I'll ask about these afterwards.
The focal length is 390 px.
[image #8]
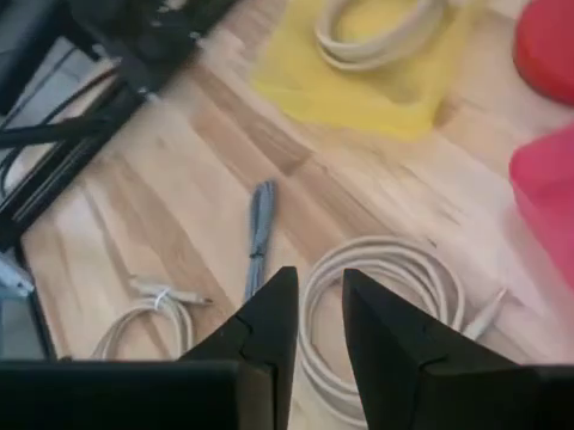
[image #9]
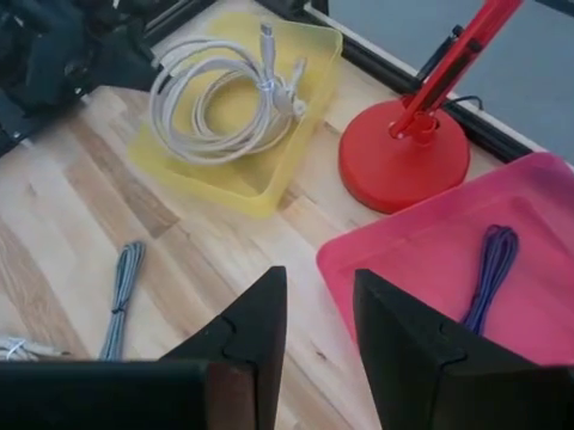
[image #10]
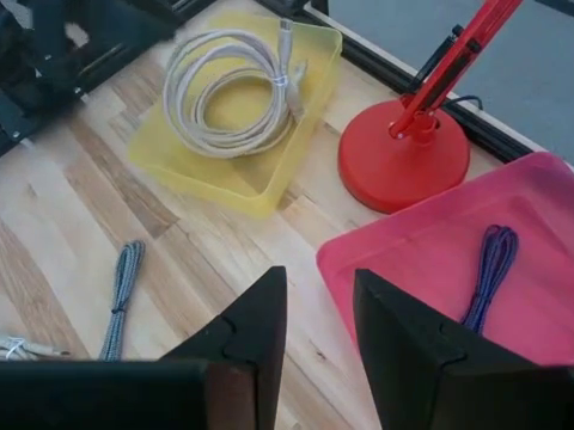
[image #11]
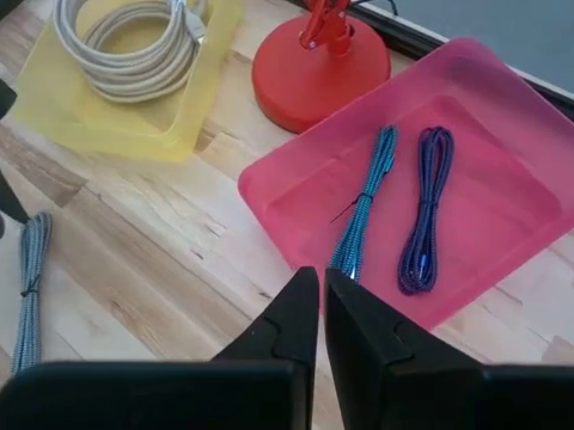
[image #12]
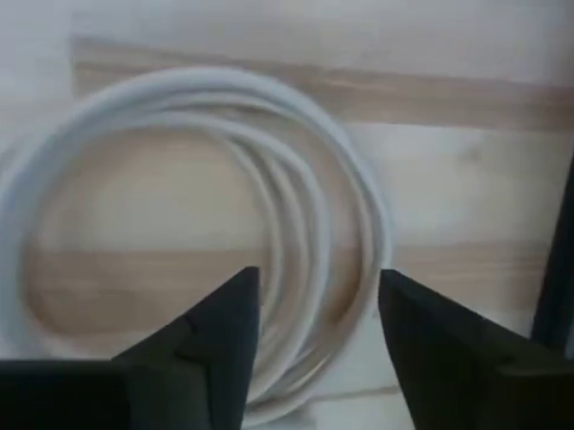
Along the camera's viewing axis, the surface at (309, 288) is 19.1 cm out.
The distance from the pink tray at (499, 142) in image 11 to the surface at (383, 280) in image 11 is 17.9 cm.
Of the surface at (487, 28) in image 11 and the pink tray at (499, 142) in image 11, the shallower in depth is the pink tray at (499, 142) in image 11.
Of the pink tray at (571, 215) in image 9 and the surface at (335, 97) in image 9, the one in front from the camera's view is the pink tray at (571, 215) in image 9.
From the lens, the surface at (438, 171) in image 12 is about 18.5 cm away.
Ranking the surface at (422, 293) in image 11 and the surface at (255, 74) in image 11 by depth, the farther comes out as the surface at (255, 74) in image 11.
